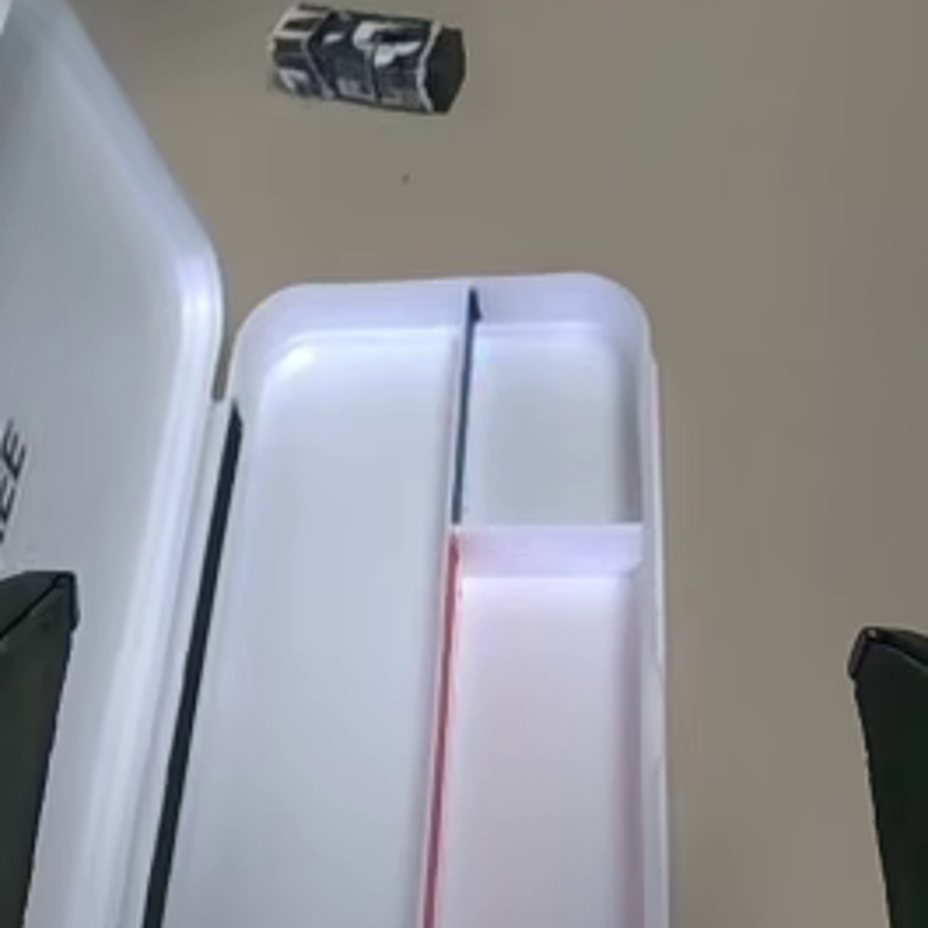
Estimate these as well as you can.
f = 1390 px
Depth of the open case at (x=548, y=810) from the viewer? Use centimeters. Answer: 23.7 centimeters
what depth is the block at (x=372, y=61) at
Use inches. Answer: 13.0 inches
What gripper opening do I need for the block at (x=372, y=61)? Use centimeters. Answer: 2.0 centimeters
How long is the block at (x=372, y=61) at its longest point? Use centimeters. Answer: 4.8 centimeters
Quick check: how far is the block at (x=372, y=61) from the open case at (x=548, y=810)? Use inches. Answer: 7.5 inches
